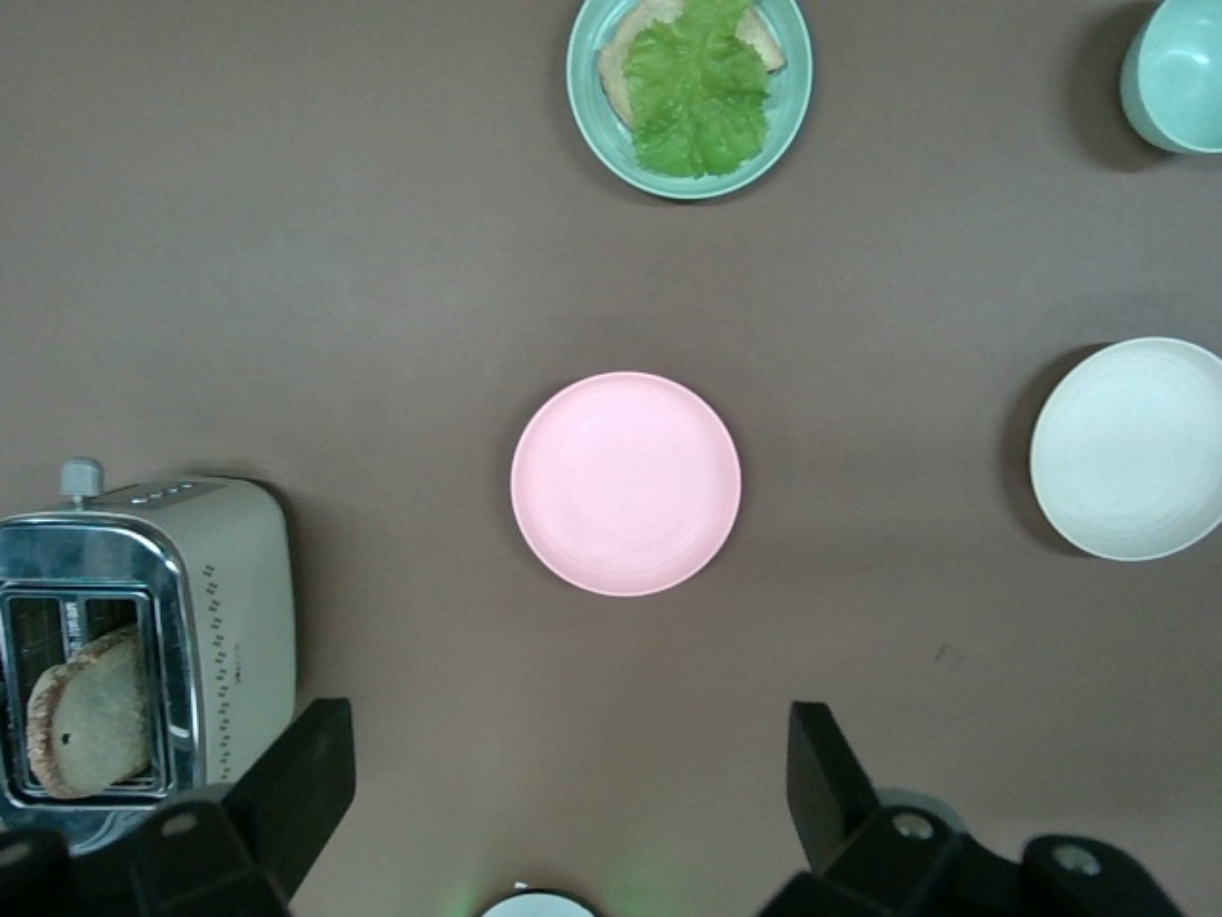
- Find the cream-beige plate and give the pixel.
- (1129, 446)
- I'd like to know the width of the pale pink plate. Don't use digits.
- eight inches
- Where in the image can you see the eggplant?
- can't see any eggplant
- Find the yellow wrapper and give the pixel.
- not visible
